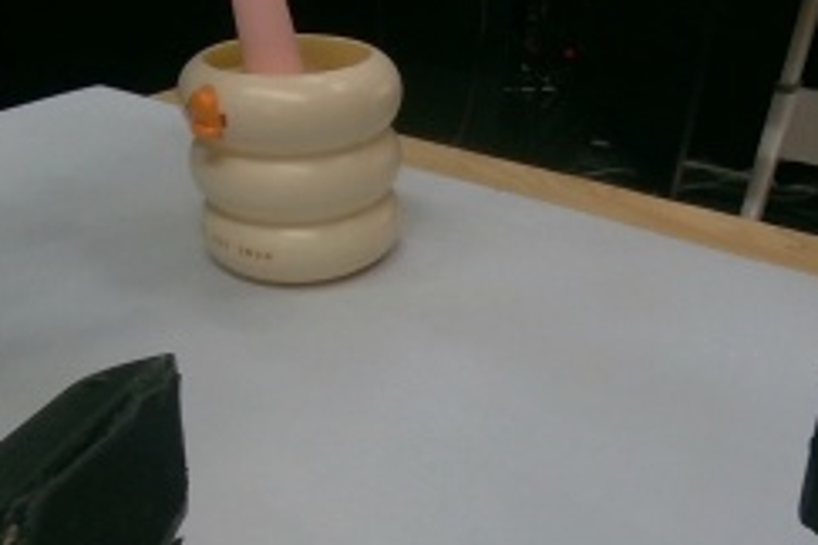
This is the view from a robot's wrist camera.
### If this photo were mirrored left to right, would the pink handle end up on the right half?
Yes

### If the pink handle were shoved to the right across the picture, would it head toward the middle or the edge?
The middle

